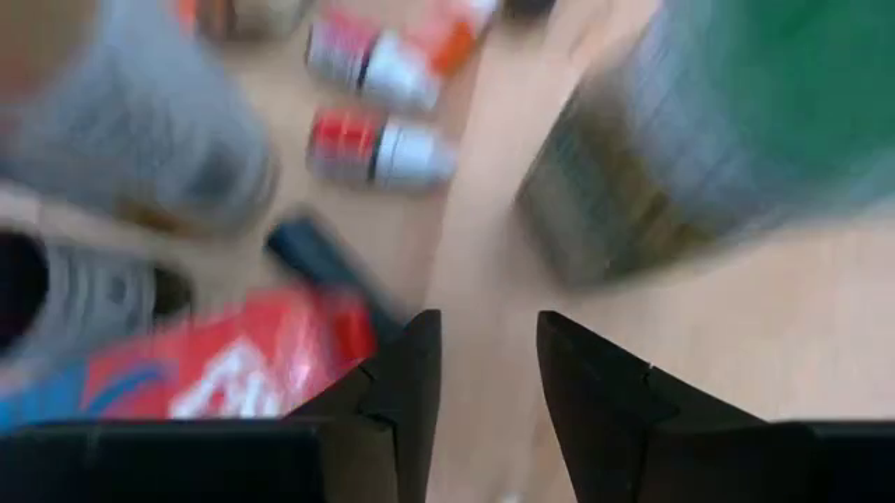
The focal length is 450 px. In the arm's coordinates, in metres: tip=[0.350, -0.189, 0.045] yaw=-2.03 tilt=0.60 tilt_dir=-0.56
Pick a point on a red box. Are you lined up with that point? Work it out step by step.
Red box: at (211, 369)
Spot straight below the gripper: (471, 344)
Gap right in the image ≈ -0.068 m
Gap up in the image ≈ -0.009 m
Image right, in the arm's axes = (cos(yaw), sin(yaw)) = (cos(-2.03), sin(-2.03)) = (-0.443, -0.896)
Image up, in the arm's axes = (-sin(yaw), cos(yaw)) = (0.896, -0.443)
Move = gap right × image right + gap up × image up = -0.068 × (-0.443, -0.896) + (-0.009) × (0.896, -0.443) = (0.022, 0.065) m
New position = tip + move = (0.350, -0.189) + (0.022, 0.065) = (0.372, -0.124) m
Distance to move = √(0.022² + 0.065²) = 0.069 m
Lined up (within 0.02 m)? 0.069 ≥ 0.02, so no
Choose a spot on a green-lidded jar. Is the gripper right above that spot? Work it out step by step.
Green-lidded jar: at (699, 127)
Spot straight below the gripper: (471, 344)
Gap right in the image ≈ 0.018 m
Gap up in the image ≈ 0.021 m
Image right, in the arm's axes = (cos(yaw), sin(yaw)) = (cos(-2.03), sin(-2.03)) = (-0.443, -0.896)
Image up, in the arm's axes = (-sin(yaw), cos(yaw)) = (0.896, -0.443)
Move = gap right × image right + gap up × image up = 0.018 × (-0.443, -0.896) + 0.021 × (0.896, -0.443) = (0.011, -0.025) m
New position = tip + move = (0.350, -0.189) + (0.011, -0.025) = (0.361, -0.214) m
Distance to move = √(0.011² + (-0.025)²) = 0.027 m
Lined up (within 0.02 m)? 0.027 ≥ 0.02, so no
